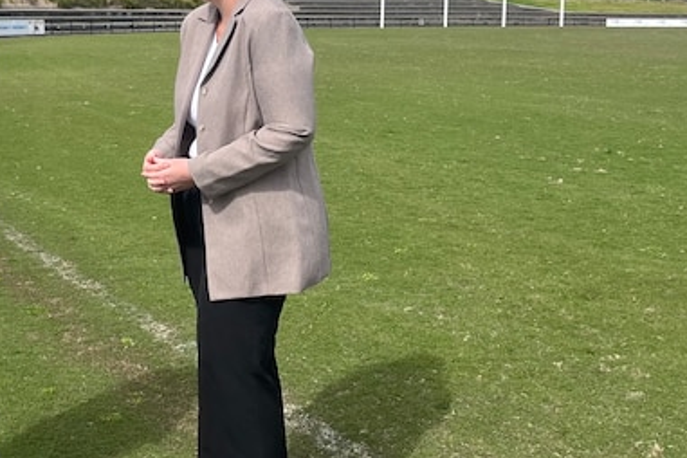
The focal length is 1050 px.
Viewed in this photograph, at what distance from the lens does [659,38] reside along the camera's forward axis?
1684 inches

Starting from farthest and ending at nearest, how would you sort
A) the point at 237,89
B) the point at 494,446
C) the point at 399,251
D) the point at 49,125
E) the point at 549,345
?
the point at 49,125
the point at 399,251
the point at 549,345
the point at 494,446
the point at 237,89

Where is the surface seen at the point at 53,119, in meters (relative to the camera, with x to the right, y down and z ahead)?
(-4.14, -1.55, 14.66)

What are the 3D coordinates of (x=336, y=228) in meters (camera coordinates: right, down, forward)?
(-0.06, -0.01, 7.94)

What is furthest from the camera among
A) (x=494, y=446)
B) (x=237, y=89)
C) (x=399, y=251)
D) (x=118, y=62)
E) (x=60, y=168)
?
(x=118, y=62)

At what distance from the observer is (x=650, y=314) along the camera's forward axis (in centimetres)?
592

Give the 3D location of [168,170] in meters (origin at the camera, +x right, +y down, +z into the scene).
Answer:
(-0.50, -0.17, 3.00)

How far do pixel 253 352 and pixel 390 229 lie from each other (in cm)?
485

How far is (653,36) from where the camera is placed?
4490 cm

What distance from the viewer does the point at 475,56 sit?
28631 mm

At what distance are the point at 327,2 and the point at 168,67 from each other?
44550 mm

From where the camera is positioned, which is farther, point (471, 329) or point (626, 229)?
point (626, 229)

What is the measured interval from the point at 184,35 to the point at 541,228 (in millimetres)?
5177

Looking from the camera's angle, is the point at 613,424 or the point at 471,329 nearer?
the point at 613,424

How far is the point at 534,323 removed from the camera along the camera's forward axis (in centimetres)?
573

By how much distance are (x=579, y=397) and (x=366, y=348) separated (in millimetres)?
1104

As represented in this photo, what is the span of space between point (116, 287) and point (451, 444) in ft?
9.60

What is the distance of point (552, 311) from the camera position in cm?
596

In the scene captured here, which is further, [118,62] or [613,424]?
[118,62]

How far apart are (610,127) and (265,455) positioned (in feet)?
37.4

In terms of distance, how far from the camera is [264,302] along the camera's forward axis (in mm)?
3125

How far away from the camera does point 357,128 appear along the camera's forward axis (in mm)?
13662

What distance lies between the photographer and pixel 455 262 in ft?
23.0
